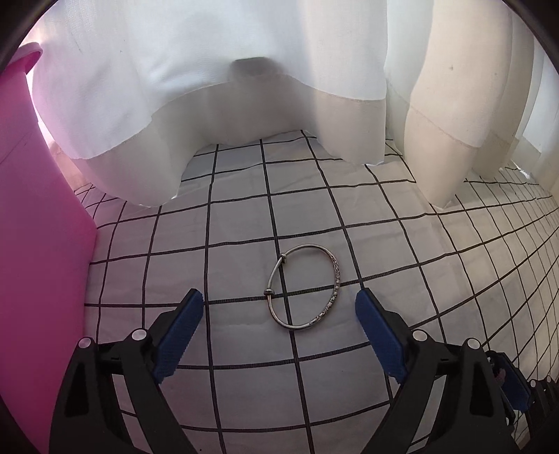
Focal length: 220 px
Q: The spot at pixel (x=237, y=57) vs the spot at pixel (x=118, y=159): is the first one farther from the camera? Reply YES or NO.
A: YES
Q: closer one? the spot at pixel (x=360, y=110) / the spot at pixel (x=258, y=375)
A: the spot at pixel (x=258, y=375)
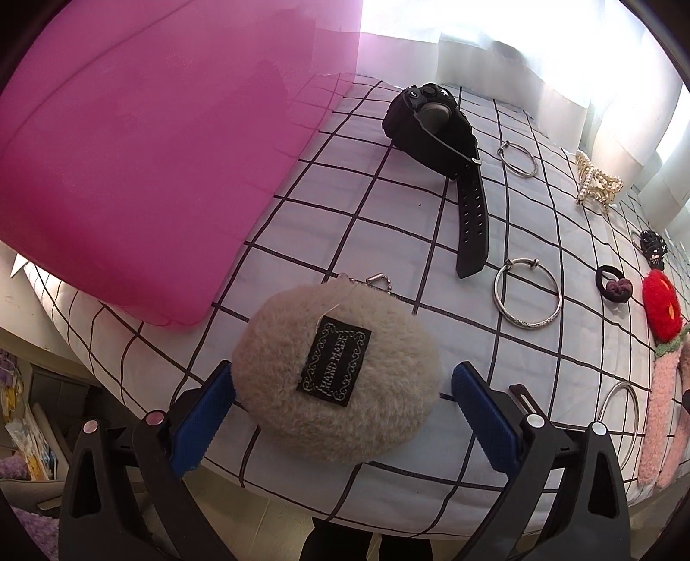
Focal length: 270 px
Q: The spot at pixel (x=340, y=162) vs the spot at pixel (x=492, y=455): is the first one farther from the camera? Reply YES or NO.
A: YES
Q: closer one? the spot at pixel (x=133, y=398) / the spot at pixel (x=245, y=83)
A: the spot at pixel (x=245, y=83)
